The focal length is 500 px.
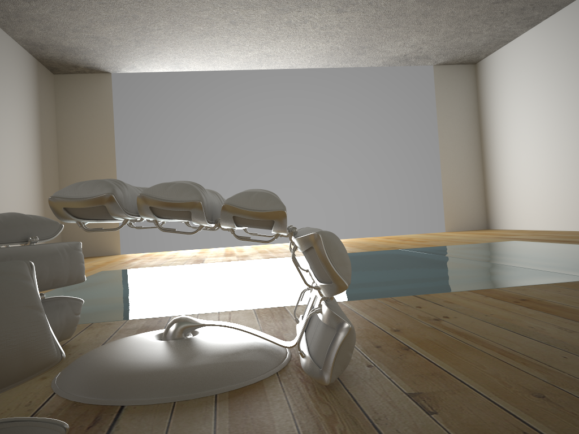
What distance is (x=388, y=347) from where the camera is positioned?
1.22m

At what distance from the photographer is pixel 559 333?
1.25m

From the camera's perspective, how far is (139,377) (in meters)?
0.99

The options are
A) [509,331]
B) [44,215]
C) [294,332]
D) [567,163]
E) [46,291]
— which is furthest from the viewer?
[44,215]

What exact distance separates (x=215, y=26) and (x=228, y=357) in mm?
4917

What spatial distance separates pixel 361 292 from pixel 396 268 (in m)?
0.87

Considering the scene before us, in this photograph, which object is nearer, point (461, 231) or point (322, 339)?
point (322, 339)

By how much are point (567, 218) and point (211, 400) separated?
573 cm

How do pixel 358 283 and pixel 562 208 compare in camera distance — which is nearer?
pixel 358 283

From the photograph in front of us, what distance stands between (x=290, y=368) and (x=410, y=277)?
4.95 ft

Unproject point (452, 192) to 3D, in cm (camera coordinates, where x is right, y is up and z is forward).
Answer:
(238, 13, 731)

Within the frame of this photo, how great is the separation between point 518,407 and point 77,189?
860 mm

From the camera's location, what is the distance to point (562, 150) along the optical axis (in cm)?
564

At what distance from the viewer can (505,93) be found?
6707mm

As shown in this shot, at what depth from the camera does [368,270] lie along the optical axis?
2.90 m

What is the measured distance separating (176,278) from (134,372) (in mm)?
2173

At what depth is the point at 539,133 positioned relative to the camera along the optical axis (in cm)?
603

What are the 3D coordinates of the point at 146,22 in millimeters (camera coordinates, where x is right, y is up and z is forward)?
(-1472, 1853, 5168)

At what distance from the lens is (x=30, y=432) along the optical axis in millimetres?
506

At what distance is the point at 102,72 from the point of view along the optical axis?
6716mm

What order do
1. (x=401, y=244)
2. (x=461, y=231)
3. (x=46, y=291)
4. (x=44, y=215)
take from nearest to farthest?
1. (x=46, y=291)
2. (x=401, y=244)
3. (x=44, y=215)
4. (x=461, y=231)

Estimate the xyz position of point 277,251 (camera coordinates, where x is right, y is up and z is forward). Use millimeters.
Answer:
(-129, -521, 5305)

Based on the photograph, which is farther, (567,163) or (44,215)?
(44,215)
